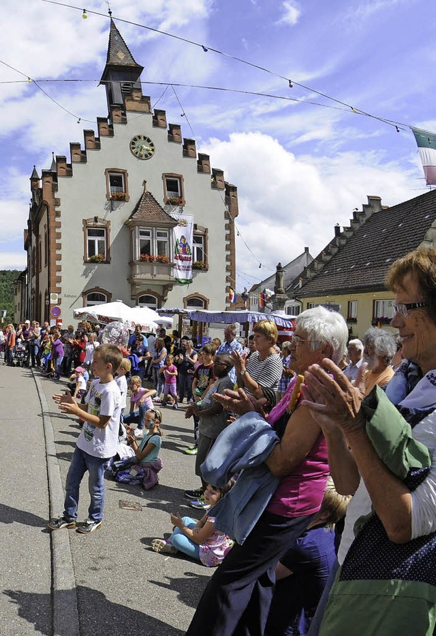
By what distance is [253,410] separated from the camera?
2793mm

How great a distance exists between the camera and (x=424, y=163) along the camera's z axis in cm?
1061

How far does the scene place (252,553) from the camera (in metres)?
2.67

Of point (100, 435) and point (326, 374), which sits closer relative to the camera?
point (326, 374)

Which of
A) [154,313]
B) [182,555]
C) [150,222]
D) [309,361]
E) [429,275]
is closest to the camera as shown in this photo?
[429,275]

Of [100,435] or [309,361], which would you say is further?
[100,435]

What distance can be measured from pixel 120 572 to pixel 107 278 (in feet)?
89.7

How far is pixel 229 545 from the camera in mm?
4781

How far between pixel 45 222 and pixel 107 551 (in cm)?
3155

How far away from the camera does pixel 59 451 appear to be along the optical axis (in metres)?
8.33

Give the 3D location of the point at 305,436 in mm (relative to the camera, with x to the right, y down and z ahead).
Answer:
(398, 537, 2504)

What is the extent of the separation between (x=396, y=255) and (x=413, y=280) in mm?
25139

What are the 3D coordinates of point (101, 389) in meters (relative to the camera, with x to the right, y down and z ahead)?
(-1.08, 0.66, 5.08)

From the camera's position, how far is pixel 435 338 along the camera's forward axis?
1.78m

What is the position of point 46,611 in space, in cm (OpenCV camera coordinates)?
(-113, 193, 363)

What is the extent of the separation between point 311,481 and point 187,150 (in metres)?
31.7

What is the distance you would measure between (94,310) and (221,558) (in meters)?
16.3

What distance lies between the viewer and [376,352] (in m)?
4.86

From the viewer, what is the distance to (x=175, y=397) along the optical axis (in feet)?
47.7

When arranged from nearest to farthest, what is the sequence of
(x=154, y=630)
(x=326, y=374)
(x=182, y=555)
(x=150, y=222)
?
1. (x=326, y=374)
2. (x=154, y=630)
3. (x=182, y=555)
4. (x=150, y=222)

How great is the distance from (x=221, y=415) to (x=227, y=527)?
3615 millimetres

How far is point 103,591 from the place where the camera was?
3949mm

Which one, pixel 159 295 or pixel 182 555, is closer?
pixel 182 555
